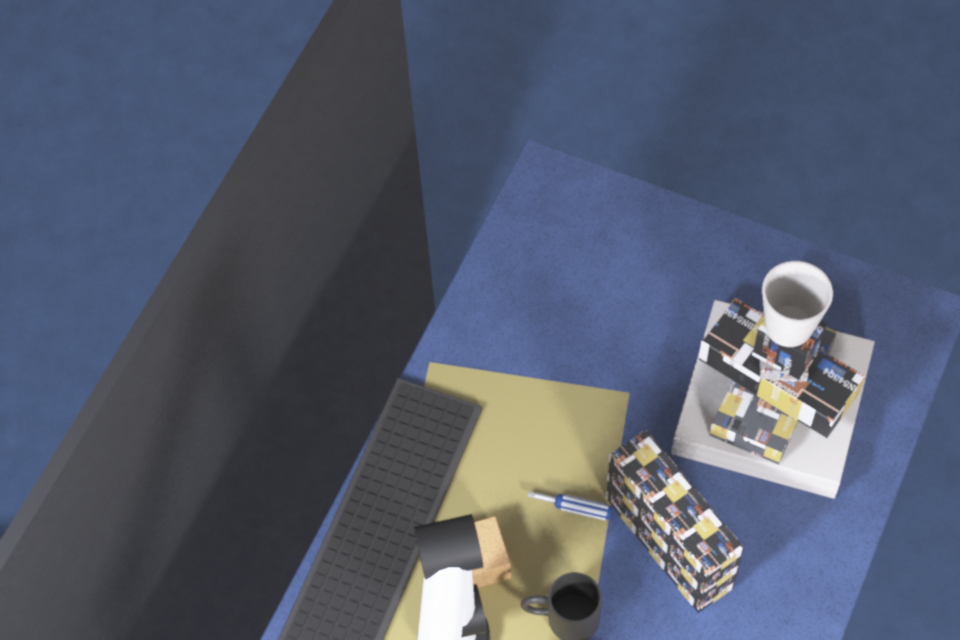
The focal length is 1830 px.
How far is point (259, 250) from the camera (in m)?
2.49
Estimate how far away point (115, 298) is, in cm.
362.9
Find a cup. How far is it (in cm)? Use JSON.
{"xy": [794, 301], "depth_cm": 236.3}
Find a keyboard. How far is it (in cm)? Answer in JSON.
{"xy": [383, 517], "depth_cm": 250.0}
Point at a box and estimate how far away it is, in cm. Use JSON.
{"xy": [791, 397], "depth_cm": 242.3}
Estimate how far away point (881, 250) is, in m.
3.62
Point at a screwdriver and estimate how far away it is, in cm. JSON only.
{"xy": [577, 505], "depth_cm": 249.2}
